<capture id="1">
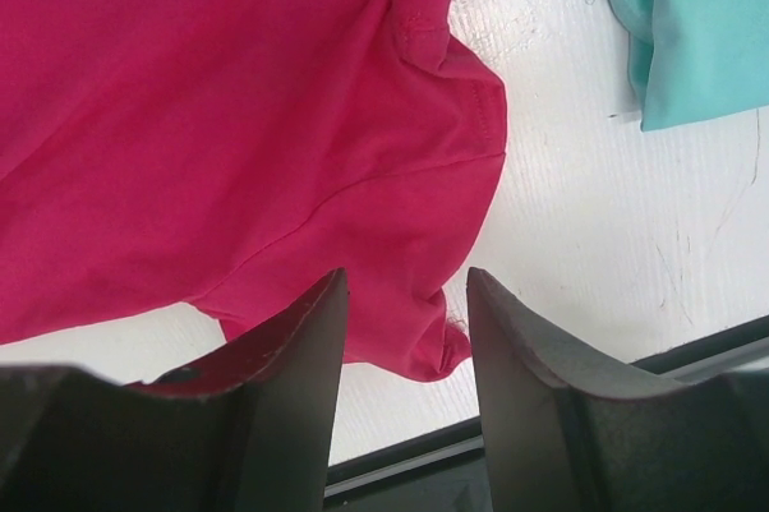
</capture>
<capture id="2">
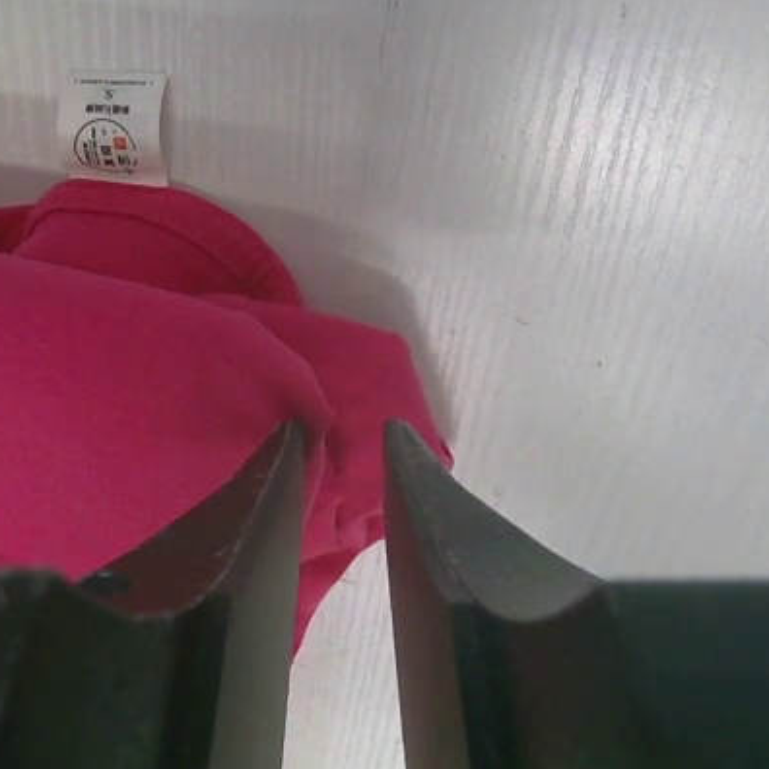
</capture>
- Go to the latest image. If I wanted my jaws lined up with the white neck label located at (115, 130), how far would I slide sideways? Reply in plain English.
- 5.5 centimeters to the left, roughly.
